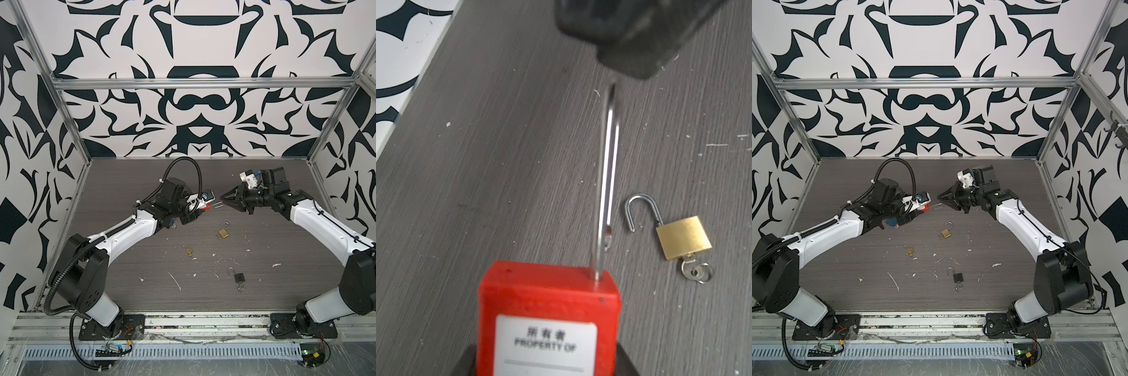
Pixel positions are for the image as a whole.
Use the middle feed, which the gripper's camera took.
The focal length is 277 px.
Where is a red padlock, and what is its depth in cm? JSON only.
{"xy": [545, 352], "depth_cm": 7.5}
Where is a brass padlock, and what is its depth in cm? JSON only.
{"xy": [684, 238], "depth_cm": 22.7}
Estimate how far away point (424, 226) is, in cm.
34.5
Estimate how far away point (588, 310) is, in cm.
7.4
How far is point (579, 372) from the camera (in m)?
0.07
